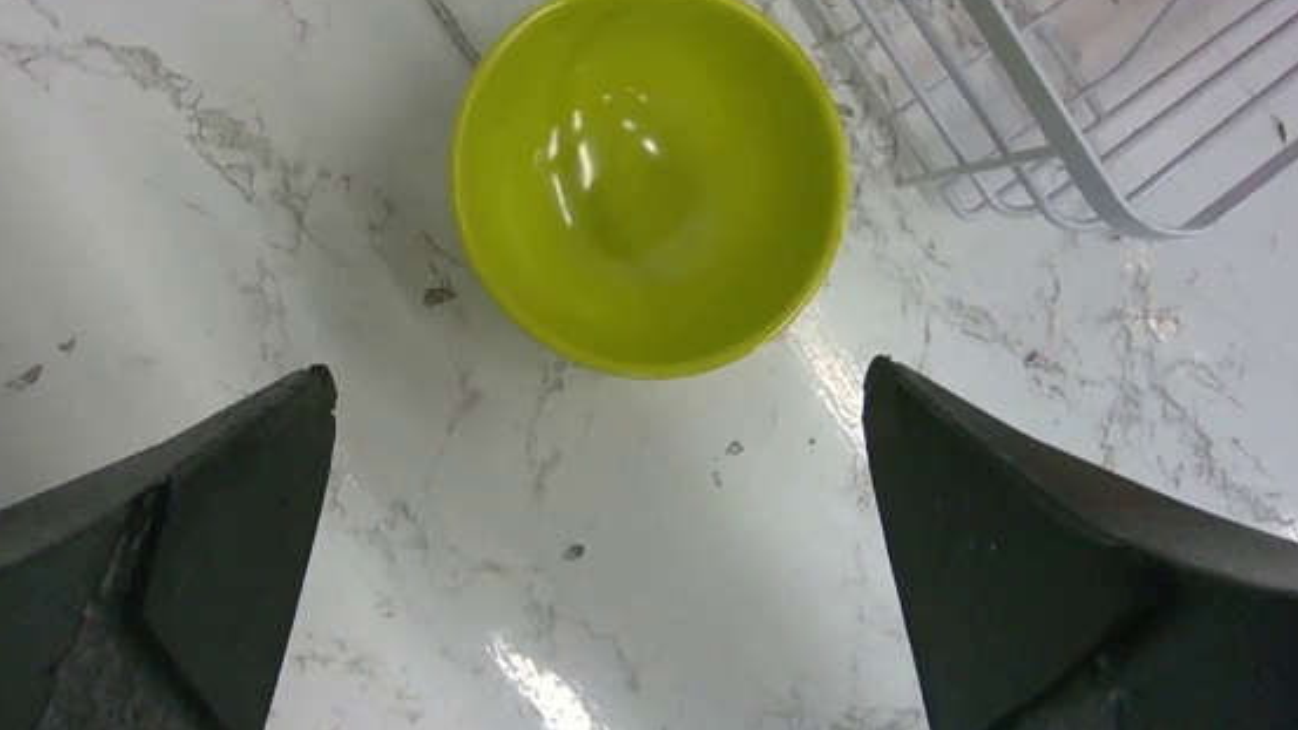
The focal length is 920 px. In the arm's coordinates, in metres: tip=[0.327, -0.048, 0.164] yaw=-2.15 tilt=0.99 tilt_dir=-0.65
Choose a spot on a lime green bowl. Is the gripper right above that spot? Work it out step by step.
Lime green bowl: pixel (649, 174)
Spot straight below the gripper: (554, 376)
Error right in the picture ≈ 0.029 m
Error up in the picture ≈ 0.064 m
Picture right, in the arm's axes = (cos(yaw), sin(yaw)) = (cos(-2.15), sin(-2.15)) = (-0.547, -0.837)
Picture up, in the arm's axes = (-sin(yaw), cos(yaw)) = (0.837, -0.547)
Move = error right × picture right + error up × picture up = 0.029 × (-0.547, -0.837) + 0.064 × (0.837, -0.547) = (0.038, -0.059) m
New position = tip + move = (0.327, -0.048) + (0.038, -0.059) = (0.365, -0.107) m
Distance to move = √(0.038² + (-0.059)²) = 0.070 m
Lined up (within 0.02 m)? 0.070 ≥ 0.02, so no
